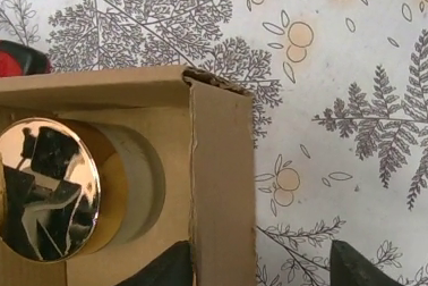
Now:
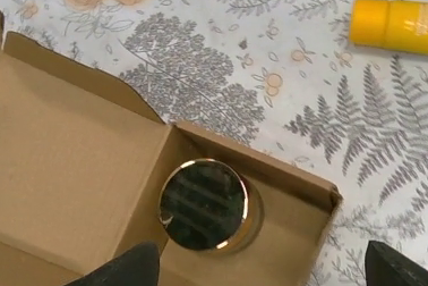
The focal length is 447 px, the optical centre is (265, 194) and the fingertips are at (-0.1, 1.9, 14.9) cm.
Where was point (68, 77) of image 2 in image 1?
out of view
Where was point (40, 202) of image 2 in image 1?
out of view
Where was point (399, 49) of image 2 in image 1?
out of view
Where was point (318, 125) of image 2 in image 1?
[372, 119]
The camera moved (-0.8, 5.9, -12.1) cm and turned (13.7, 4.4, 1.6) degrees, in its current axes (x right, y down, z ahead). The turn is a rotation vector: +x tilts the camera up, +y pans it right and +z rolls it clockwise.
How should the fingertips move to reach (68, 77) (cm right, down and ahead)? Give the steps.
Match in image 1: out of view, so can't triangulate
Depth by eye ≈ 24.6 cm
Right of the camera = (x - centre x) × depth / focal length = (68 - 265) × 24.6 / 447 = -10.8 cm
Down from the camera = (y - centre y) × depth / focal length = (77 - 194) × 24.6 / 447 = -6.4 cm
Offset = (right, down, depth) - fingertips = (-10.8, -6.4, 24.6) - (-0.1, 1.9, 14.9) = (-10.7, -8.3, 9.7) cm
Would closing now pinch that exact spot? no
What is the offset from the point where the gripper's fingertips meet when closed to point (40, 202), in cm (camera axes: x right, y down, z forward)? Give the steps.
Match in image 1: out of view, so can't triangulate
Depth by eye ≈ 25.1 cm
Right of the camera ≈ -12.8 cm
Down from the camera ≈ 0.5 cm
Offset = (right, down, depth) - fingertips = (-12.8, 0.5, 25.1) - (-0.1, 1.9, 14.9) = (-12.7, -1.4, 10.2) cm
Would closing now pinch that exact spot? no
